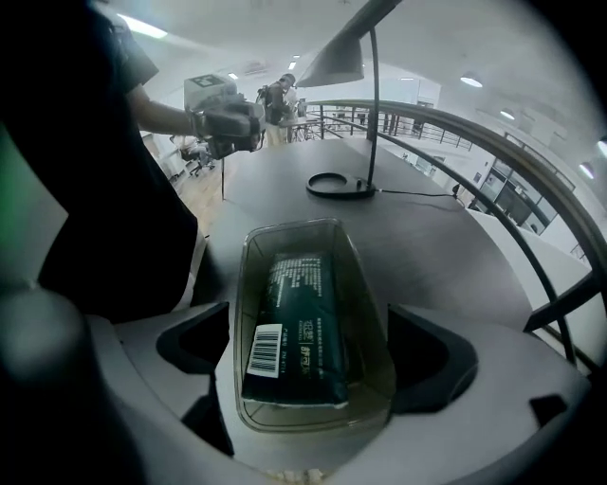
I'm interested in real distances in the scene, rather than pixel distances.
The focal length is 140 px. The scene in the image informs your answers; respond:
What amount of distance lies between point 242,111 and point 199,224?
6.544 ft

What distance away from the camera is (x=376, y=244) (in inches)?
11.33

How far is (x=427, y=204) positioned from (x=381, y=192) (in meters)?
0.153

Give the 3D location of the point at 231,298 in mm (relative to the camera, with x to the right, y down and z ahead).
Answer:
(-132, 107, 230)

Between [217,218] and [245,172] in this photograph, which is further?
[245,172]

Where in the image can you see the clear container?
[377,327]

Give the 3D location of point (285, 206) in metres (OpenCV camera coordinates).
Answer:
(-0.058, -0.093, 0.395)

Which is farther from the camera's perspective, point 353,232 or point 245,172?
point 245,172

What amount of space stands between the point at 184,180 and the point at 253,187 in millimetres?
3856

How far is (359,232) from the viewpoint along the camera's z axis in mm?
313

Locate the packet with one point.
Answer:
[299, 321]

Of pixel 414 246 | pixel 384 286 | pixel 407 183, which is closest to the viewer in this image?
pixel 384 286

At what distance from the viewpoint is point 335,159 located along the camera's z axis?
0.611 m

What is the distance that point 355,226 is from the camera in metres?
0.324

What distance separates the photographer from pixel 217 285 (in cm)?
24.7

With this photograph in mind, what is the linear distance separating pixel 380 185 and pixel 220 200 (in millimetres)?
2221

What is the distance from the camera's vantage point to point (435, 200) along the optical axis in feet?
1.235

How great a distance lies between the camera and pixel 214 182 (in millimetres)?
2442

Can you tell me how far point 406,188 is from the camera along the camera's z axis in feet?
1.382
